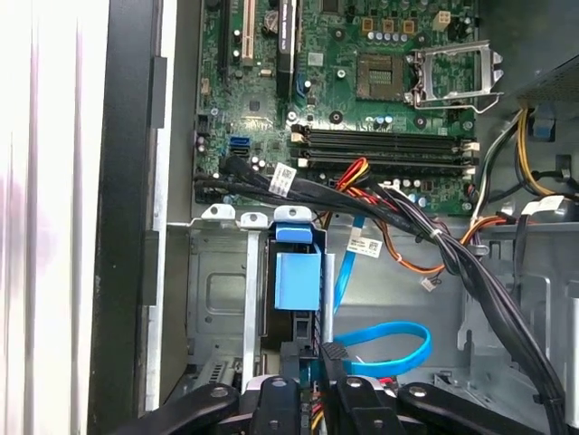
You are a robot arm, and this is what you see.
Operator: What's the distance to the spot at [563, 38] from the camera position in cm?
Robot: 23.2 cm
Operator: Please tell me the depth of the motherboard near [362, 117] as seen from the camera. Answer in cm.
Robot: 31.3 cm
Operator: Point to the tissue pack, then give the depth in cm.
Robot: I don't see the tissue pack anywhere in the frame.
